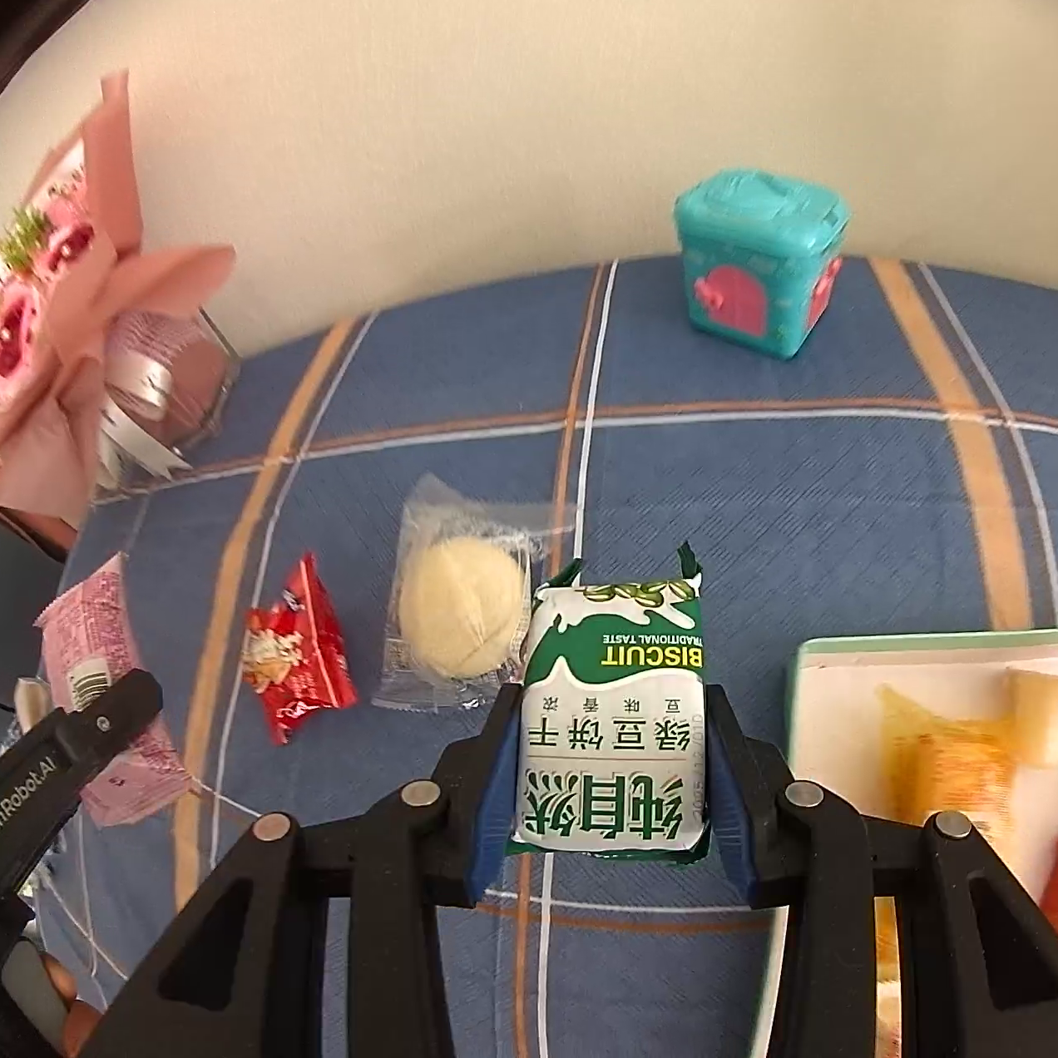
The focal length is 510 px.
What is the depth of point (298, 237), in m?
0.318
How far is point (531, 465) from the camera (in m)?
0.253
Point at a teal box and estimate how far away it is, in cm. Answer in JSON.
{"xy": [760, 237], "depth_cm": 19.6}
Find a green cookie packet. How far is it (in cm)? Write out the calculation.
Pixel: (612, 755)
Edges: (523, 701), (704, 701)
Span in pixels = 704 - 523 = 181 px
True span ≈ 3.8 cm
Depth = focal length · true span / span in pixels = 510 · 3.8 / 181 = 10.7 cm
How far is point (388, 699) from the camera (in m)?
0.216
